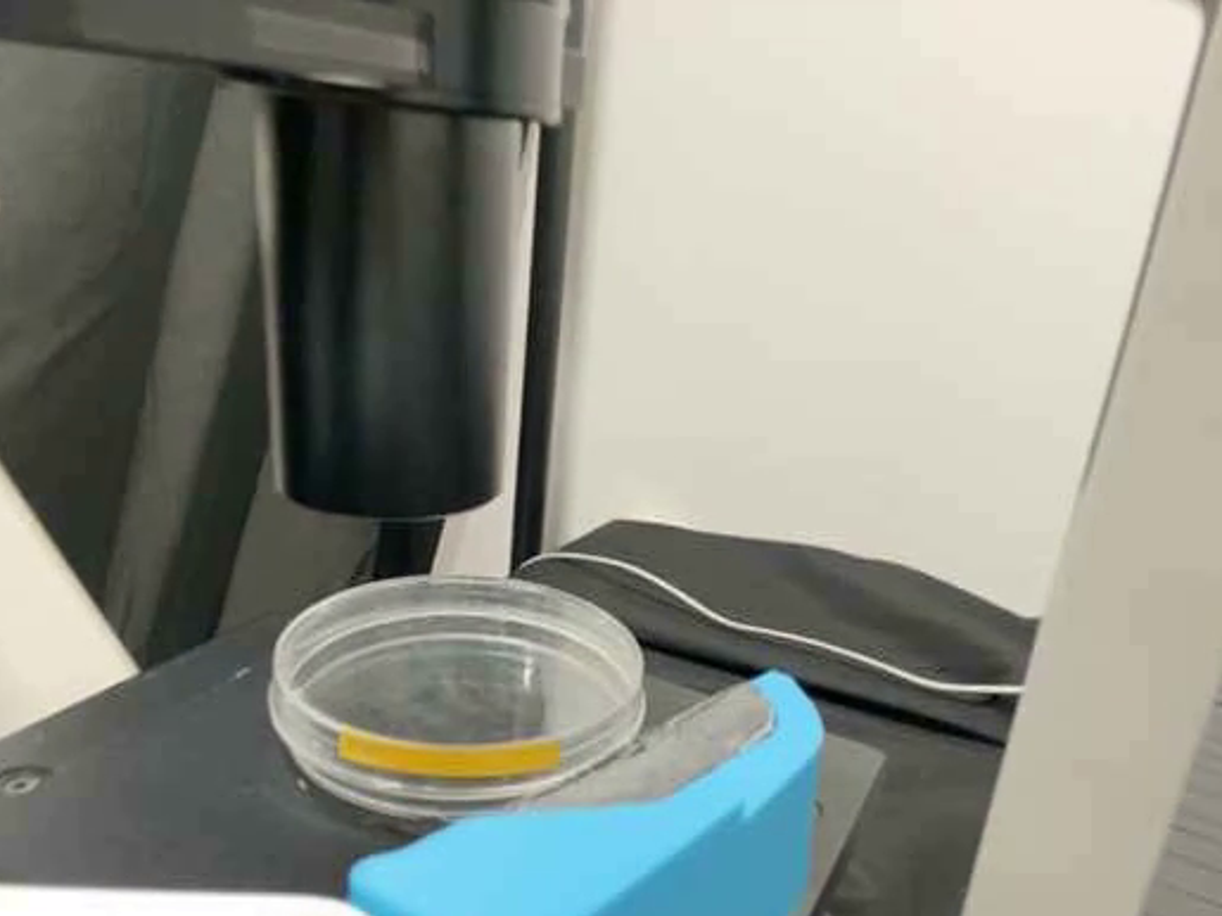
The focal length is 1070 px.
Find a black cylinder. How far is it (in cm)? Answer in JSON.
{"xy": [390, 202], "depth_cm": 18.9}
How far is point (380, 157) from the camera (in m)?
0.19
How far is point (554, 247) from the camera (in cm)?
92.4
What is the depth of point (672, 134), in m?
0.87
